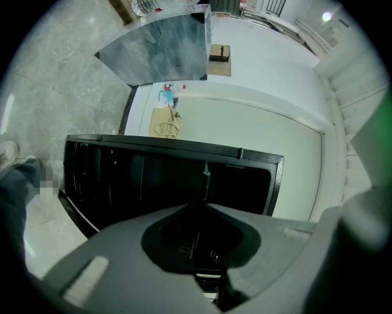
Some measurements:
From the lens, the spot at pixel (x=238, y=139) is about 0.789 meters away.
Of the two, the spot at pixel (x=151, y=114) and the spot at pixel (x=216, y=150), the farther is the spot at pixel (x=151, y=114).
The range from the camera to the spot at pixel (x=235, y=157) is 0.170 meters.
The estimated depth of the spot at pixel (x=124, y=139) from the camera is 0.193 meters.
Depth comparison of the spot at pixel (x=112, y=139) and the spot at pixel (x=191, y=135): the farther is the spot at pixel (x=191, y=135).
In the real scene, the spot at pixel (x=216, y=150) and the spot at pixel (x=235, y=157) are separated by 0.038 meters, point to point.
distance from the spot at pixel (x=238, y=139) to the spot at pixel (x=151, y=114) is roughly 0.771 meters
